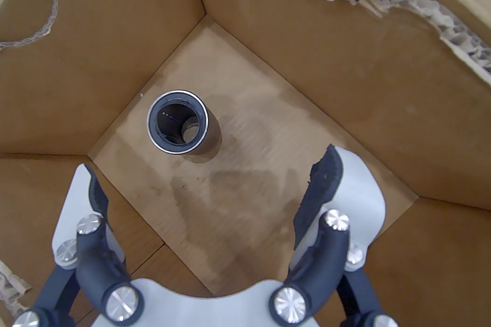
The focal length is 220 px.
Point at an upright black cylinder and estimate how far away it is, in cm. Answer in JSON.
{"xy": [178, 129], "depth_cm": 22.6}
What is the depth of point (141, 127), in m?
0.253
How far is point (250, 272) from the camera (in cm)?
22.5
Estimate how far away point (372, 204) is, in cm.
7.9
